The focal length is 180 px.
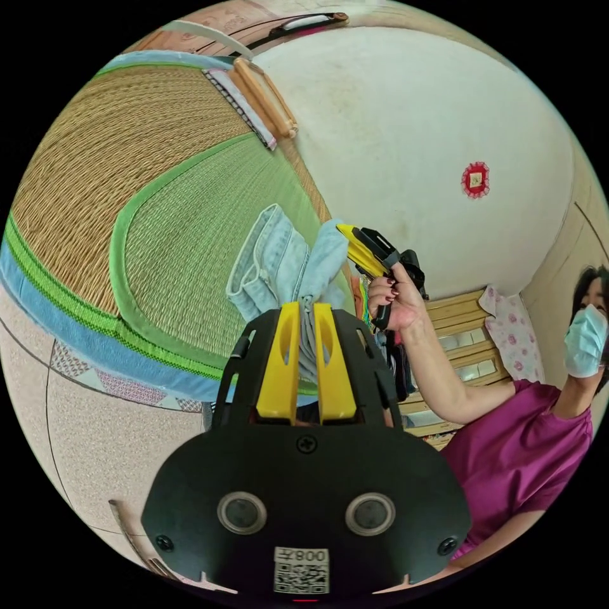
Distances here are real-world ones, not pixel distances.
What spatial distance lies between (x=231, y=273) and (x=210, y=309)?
0.269 ft

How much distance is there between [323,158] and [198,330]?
4.680 ft

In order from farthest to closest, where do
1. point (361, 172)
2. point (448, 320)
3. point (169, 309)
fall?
point (448, 320)
point (361, 172)
point (169, 309)

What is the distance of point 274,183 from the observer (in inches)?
23.61

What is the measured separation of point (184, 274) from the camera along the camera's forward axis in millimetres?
234

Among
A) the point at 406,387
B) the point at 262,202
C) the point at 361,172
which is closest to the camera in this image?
the point at 262,202

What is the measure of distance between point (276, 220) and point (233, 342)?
33.7 centimetres

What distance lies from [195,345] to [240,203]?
1.194 ft

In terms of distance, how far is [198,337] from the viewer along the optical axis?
243 millimetres

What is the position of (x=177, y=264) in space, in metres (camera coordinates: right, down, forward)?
(-0.196, -0.070, 0.224)

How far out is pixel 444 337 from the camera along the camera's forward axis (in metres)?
2.475

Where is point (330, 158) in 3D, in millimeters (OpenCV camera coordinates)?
(177, -1119, 1023)

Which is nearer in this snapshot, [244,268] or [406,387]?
[244,268]

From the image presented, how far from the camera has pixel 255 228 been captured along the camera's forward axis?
397mm

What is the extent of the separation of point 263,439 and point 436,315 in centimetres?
344.7

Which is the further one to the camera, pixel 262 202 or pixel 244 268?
pixel 262 202

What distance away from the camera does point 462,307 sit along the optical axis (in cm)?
245.4

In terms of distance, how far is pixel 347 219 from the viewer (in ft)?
5.114

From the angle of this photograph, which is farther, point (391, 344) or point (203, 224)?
point (391, 344)

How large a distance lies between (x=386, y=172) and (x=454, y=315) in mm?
2687

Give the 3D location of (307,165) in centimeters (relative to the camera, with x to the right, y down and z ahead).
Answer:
(0.5, -110.3, 109.2)

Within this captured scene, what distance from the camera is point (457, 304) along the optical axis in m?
2.518

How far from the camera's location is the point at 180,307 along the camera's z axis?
221 millimetres
